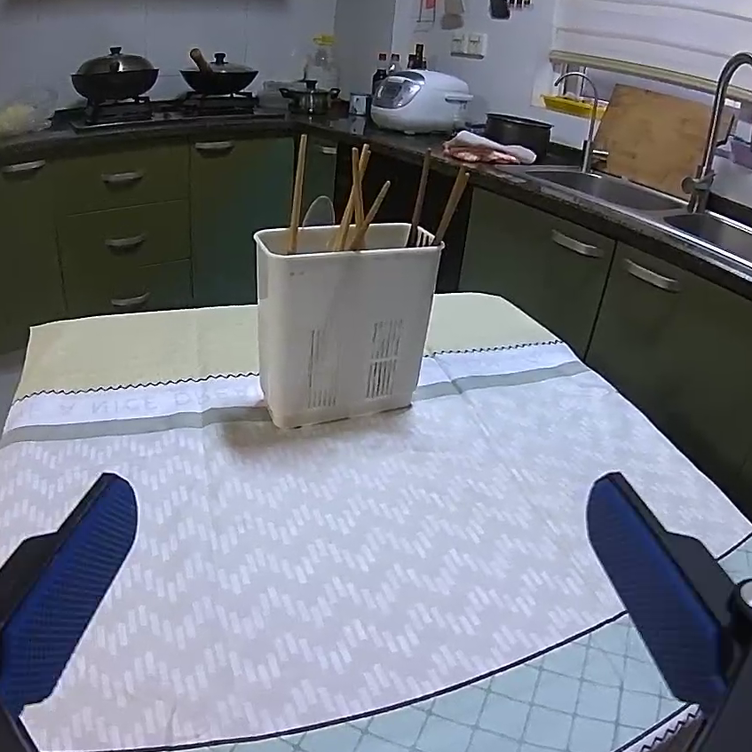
Edge to edge, how wide is the white utensil holder (inches)?
5.5 inches
